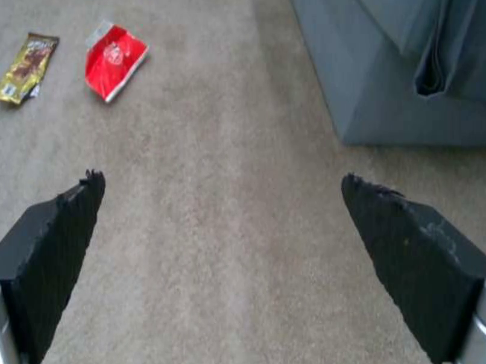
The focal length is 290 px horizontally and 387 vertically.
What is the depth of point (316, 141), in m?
0.55
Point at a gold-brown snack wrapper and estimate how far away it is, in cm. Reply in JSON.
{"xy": [26, 70], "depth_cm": 63.8}
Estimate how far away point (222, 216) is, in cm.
46.7
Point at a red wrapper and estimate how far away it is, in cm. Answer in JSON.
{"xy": [117, 52], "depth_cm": 62.3}
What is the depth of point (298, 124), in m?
0.57
